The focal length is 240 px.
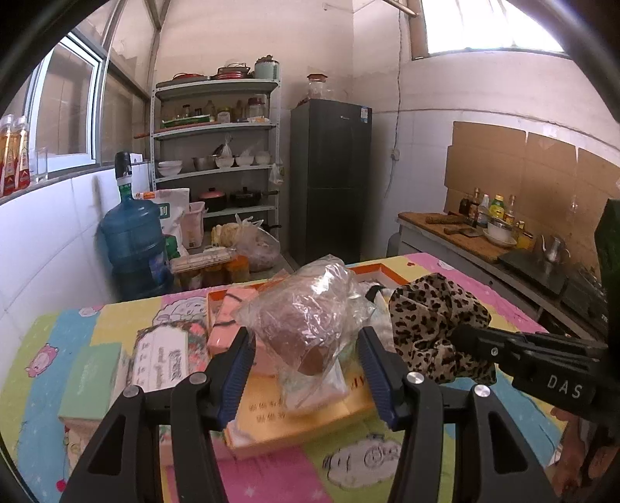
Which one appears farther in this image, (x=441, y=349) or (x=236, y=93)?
(x=236, y=93)

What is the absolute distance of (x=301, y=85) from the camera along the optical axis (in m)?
1.789

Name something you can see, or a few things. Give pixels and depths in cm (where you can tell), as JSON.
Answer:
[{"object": "framed card", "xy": [162, 355], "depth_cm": 17.5}, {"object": "clear plastic bag", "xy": [310, 321]}, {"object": "flat orange carton", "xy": [294, 421], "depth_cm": 18.4}, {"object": "pink packet", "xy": [232, 325]}]

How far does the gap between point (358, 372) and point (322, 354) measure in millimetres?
170

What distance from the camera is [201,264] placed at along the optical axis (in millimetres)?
868

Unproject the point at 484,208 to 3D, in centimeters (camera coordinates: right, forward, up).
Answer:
(98.6, 103.2, 34.5)

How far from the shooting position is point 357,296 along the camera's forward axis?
0.118 meters

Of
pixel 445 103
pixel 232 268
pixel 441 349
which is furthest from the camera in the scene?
pixel 445 103

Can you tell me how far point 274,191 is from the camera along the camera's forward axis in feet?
6.028

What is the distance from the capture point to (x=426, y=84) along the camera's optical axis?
1.209m

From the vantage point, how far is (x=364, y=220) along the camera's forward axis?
2.290 m

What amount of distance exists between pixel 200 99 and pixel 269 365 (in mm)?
2215

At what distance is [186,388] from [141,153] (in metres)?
2.047

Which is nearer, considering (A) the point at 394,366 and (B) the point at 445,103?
(A) the point at 394,366

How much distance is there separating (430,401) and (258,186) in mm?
2175

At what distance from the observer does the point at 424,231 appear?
3.285 ft

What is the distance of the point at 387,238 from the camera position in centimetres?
206.9

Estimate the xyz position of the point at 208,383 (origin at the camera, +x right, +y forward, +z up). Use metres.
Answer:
(-0.035, 0.072, -0.040)
